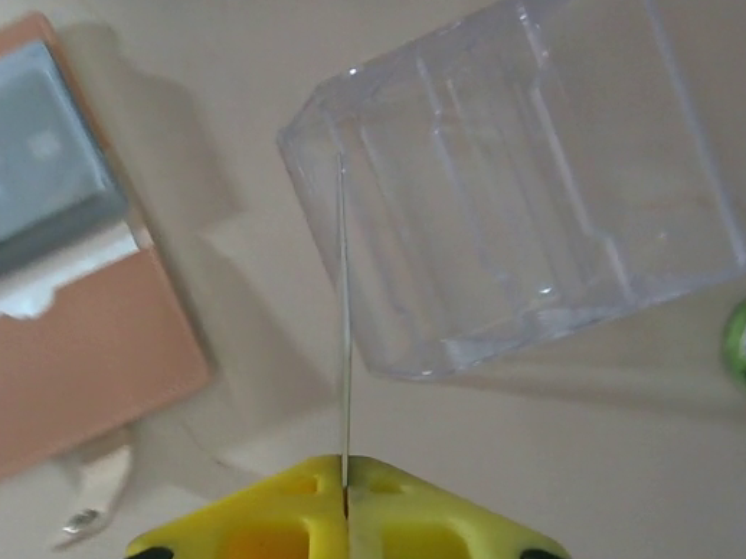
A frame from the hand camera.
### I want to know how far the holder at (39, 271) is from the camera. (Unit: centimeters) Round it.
22

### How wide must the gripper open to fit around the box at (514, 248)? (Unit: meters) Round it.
0.16

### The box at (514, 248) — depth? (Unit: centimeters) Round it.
23

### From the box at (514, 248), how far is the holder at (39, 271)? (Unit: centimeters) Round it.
19

